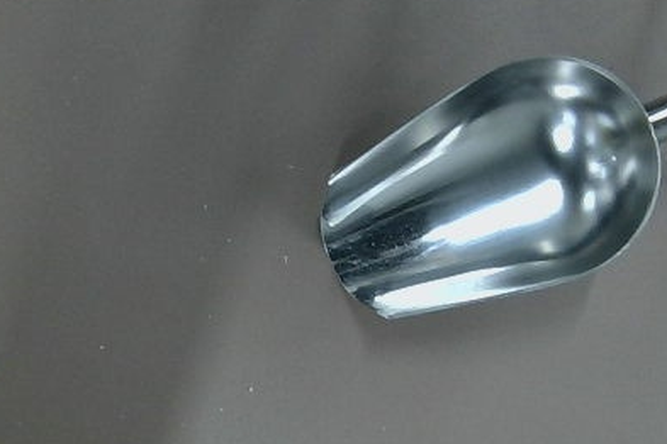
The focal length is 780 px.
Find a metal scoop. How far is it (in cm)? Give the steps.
Position in the image: (518, 182)
Edge pixels: (550, 58), (636, 231)
Apparent span = sqrt((636 - 550)^2 + (231 - 58)^2) = 193 px
Physical span ≈ 8.3 cm
Distance = focal length * physical span / apparent span = 780 * 8.3 / 193 = 33.5 cm
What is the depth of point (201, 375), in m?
0.361
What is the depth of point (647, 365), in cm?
37.5
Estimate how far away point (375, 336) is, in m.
0.367
